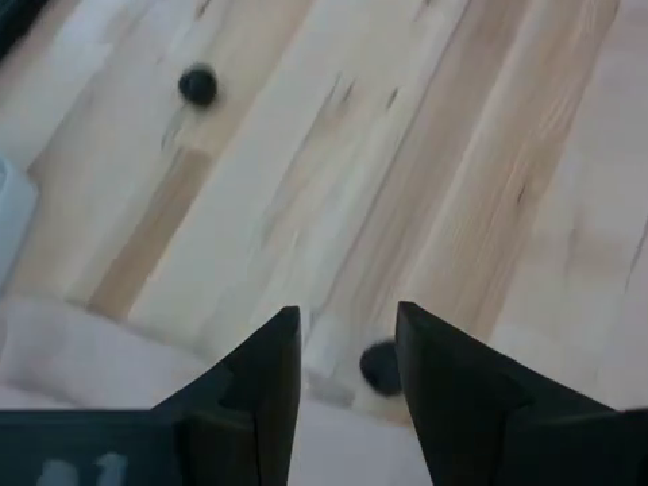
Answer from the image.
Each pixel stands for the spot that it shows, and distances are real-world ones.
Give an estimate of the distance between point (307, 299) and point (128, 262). 10.9 centimeters
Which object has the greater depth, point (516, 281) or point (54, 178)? Point (54, 178)
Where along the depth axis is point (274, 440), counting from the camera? 7.0 centimeters
